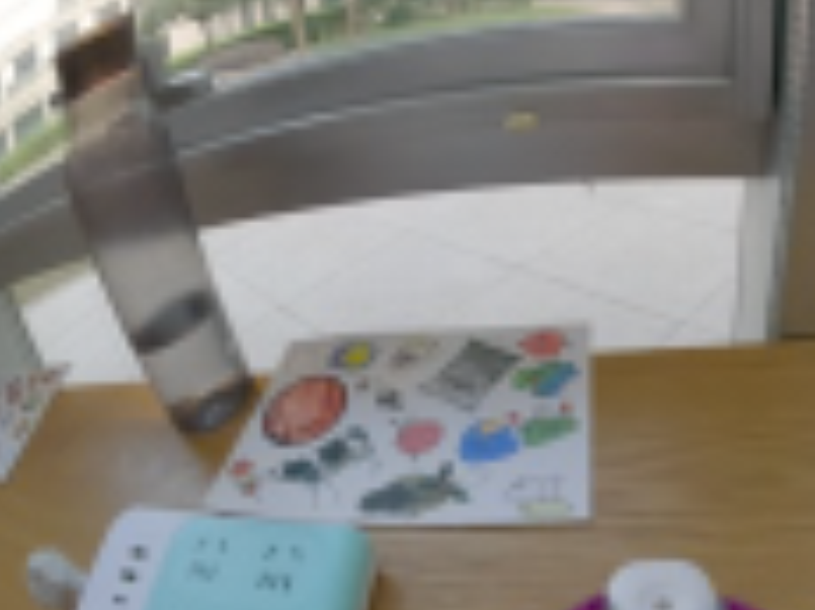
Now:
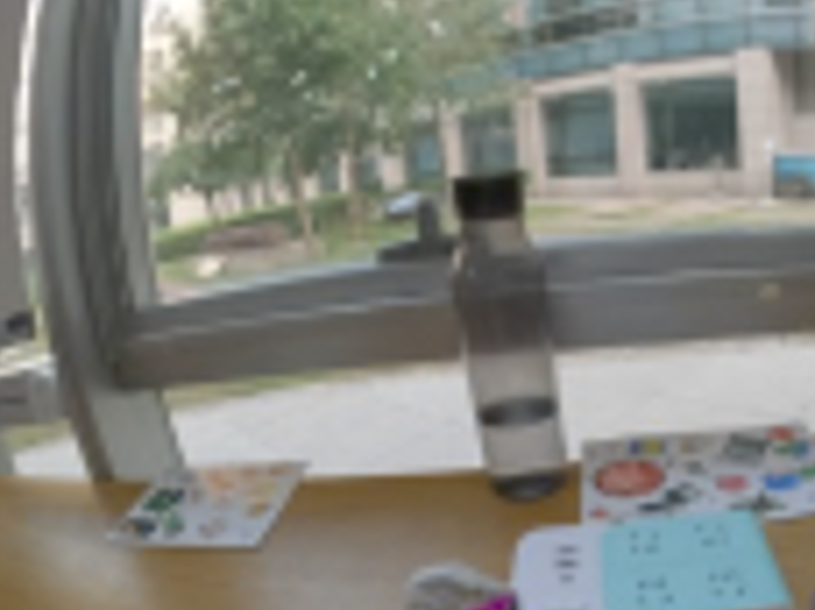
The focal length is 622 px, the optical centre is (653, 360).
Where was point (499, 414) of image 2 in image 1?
[133, 335]
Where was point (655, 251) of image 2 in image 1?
[370, 69]
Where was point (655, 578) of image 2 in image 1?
out of view
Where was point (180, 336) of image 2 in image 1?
out of view
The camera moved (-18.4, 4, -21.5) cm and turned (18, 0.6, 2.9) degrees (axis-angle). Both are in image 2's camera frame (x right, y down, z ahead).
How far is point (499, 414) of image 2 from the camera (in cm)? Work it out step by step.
In image 1: (133, 335)
Lens distortion: too large to triangulate
Depth ~ 46.1 cm
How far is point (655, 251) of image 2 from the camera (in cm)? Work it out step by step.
In image 1: (370, 69)
Lens distortion: too large to triangulate
Depth ~ 57.0 cm
